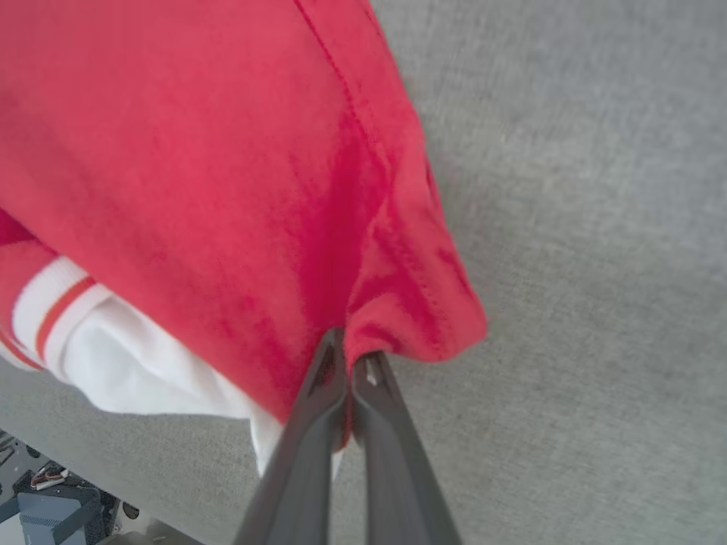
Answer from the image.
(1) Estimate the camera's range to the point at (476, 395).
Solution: Somewhere near 5.3 in.
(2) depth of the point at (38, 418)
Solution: Around 7.0 in.
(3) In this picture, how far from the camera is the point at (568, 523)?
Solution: The point at (568, 523) sits about 5.4 in away.
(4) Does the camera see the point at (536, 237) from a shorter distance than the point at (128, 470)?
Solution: Yes
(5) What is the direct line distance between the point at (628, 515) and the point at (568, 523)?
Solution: It comes to 0.8 in.
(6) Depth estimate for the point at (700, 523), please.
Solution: Roughly 4.8 in.
